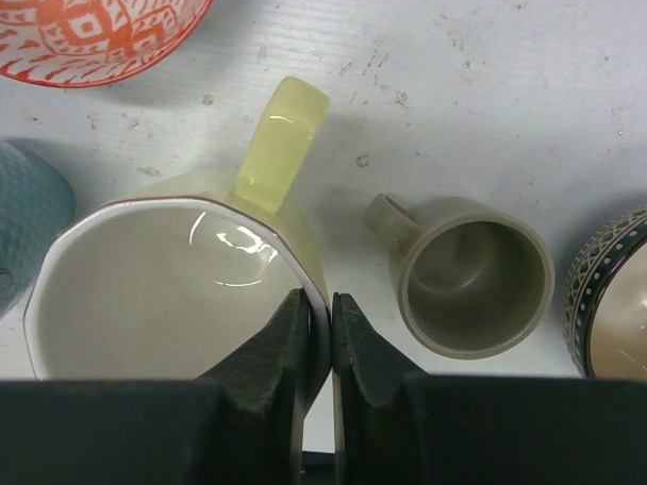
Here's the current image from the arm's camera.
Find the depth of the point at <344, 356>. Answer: around 3.6 inches
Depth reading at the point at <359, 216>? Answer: around 9.2 inches
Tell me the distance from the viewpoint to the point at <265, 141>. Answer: around 4.9 inches
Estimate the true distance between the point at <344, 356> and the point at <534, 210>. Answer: around 7.2 inches
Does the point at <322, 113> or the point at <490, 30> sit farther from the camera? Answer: the point at <490, 30>
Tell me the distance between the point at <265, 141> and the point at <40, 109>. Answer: around 5.9 inches
